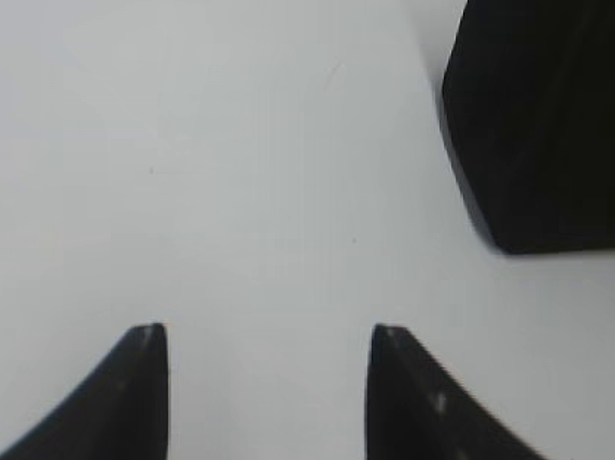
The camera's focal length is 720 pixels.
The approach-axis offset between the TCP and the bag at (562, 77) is 21.1 centimeters.
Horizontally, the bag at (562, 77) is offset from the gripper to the right.
